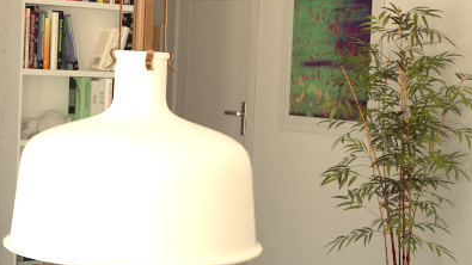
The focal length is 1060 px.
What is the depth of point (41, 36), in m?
5.389
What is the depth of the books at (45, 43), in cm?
544.1
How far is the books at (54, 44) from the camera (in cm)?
544.6
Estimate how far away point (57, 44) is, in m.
5.442
